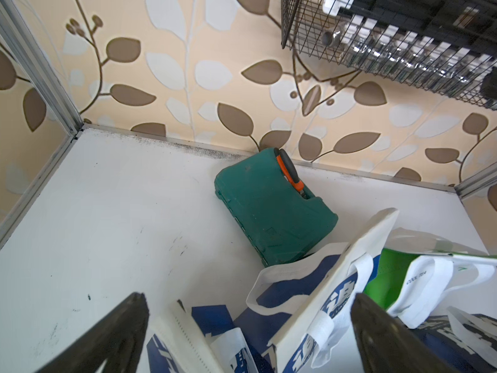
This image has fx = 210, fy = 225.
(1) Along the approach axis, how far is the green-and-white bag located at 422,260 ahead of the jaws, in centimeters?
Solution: 12.7 cm.
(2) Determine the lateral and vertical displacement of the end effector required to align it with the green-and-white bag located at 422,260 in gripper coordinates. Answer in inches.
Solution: 8.4 in to the right, 4.1 in down.
